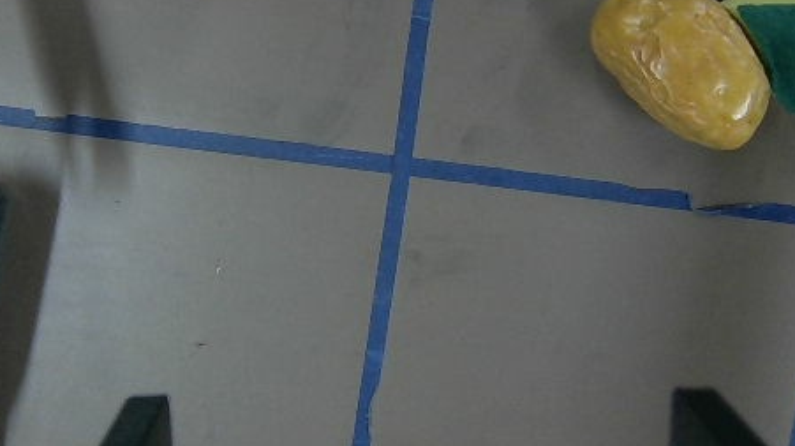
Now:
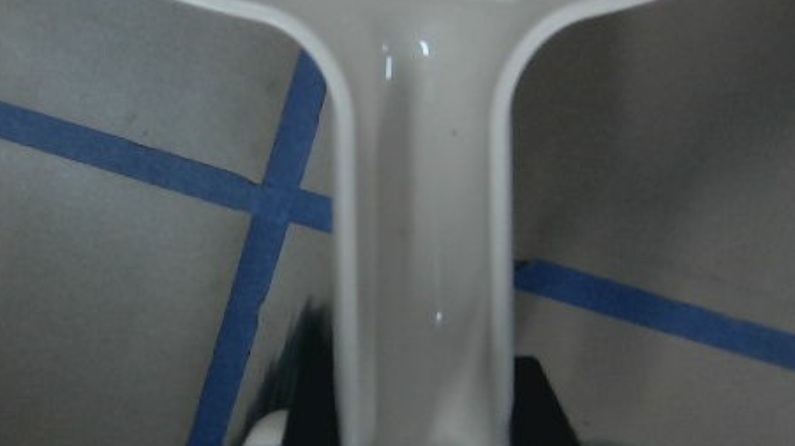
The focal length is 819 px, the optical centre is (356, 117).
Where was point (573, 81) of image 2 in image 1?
[60, 19]
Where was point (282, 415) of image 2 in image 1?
on the gripper
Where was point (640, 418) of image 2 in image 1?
[142, 193]
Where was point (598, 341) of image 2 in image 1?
[108, 153]
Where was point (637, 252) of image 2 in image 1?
[115, 102]
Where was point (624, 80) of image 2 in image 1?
[85, 14]
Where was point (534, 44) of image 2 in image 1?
out of view
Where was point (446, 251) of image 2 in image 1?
out of view
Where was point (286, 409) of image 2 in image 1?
on the gripper
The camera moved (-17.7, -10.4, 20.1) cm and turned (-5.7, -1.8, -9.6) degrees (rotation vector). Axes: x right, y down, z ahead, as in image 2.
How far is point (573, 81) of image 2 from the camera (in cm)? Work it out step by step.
Match in image 1: (60, 19)
Lens distortion: small
With the camera's turn undone = (60, 19) rotated by (5.7, 1.8, 9.6) degrees = (111, -110)
Disparity in x = 111 − 573 = -462 px
Pixels from centre = 111 − 356 = -245 px
Depth = (focal length × move right − pixels from centre × move ahead) ÷ disparity = (819 × (-17.7) − (-245) × 20.1) ÷ (-462) = (-14496.3 − (-4924.5)) ÷ (-462) = -9571.8 ÷ (-462) = 20.7 cm
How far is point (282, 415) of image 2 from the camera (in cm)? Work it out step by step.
Match in image 1: it moves with the camera, so can't triangulate
Estimated depth ≈ 13.6 cm
